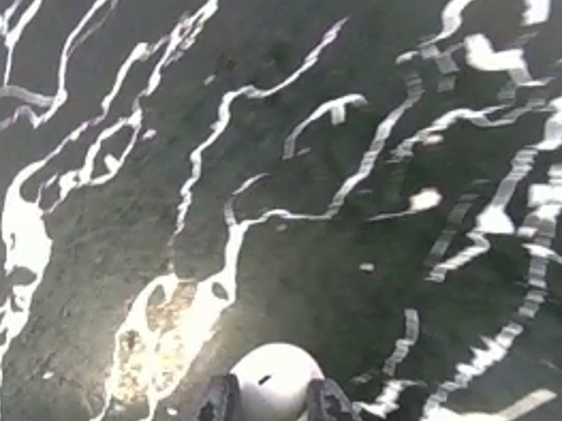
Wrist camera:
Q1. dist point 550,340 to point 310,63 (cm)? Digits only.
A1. 10.9

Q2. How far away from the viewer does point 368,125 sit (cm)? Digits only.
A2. 25.4

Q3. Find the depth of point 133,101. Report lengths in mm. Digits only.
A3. 264

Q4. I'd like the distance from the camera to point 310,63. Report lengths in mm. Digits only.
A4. 260

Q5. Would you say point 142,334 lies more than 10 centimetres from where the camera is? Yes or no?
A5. yes

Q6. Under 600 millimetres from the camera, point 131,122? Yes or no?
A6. yes

